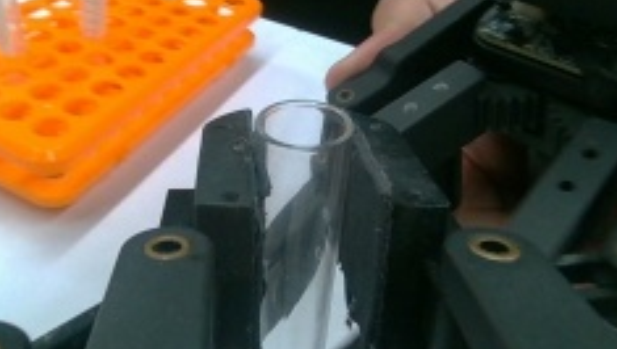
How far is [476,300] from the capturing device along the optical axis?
65 millimetres

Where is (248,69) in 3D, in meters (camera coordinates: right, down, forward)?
(-0.048, -0.081, 0.437)

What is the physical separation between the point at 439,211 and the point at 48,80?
0.269m

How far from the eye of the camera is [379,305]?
8.3 centimetres

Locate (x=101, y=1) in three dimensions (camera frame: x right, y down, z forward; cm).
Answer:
(-12.1, -10.1, 31.7)

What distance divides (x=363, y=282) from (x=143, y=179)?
10.00 inches

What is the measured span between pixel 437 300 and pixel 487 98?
82 mm

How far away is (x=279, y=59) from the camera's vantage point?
0.458 meters

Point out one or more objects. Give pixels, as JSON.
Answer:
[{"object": "clear open tube", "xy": [303, 219]}]

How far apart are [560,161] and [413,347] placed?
6.2cm

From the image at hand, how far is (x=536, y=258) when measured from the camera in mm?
74

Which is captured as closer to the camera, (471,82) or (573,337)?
(573,337)

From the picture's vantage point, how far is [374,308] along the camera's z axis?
84mm

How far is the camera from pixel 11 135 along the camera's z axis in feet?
0.825

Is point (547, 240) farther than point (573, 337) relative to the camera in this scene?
Yes

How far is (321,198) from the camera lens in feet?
0.299

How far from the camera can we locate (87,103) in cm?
28.5

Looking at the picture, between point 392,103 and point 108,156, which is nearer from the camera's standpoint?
point 392,103
